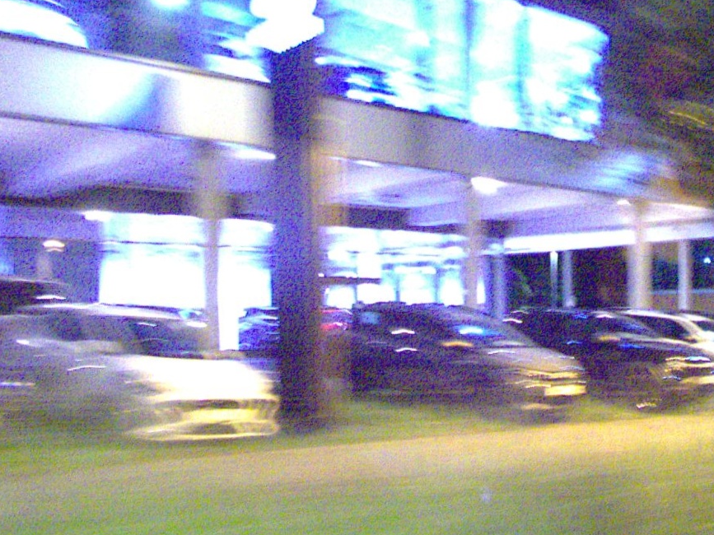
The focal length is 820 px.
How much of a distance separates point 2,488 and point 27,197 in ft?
51.6

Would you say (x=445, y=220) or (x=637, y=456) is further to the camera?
(x=445, y=220)

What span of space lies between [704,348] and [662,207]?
861 cm

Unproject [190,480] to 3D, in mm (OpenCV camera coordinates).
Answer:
(-1426, 1792, 7232)

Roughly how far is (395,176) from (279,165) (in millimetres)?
7732

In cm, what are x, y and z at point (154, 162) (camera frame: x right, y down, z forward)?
(-448, -224, 1957)

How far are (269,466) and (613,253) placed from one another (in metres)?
47.4

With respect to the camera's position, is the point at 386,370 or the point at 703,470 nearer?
the point at 703,470

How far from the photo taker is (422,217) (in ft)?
88.6

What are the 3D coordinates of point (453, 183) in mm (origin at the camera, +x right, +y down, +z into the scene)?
(2691, -2194, 22592)

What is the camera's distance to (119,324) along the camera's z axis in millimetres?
9619

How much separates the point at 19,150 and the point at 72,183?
55.2 inches

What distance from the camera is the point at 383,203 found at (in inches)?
1054

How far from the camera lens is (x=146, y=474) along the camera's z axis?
7492 millimetres

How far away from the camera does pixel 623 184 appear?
597 cm

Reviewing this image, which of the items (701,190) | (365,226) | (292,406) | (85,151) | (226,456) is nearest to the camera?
(701,190)

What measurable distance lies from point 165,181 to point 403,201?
7.57 meters

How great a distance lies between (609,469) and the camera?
6376 millimetres

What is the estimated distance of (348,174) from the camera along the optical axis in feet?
67.0

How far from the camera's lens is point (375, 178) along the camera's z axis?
1967cm

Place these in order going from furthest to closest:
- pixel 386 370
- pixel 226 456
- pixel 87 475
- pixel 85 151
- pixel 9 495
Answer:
pixel 85 151
pixel 386 370
pixel 226 456
pixel 87 475
pixel 9 495

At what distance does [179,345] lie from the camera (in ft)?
32.2

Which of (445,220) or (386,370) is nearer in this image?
(386,370)
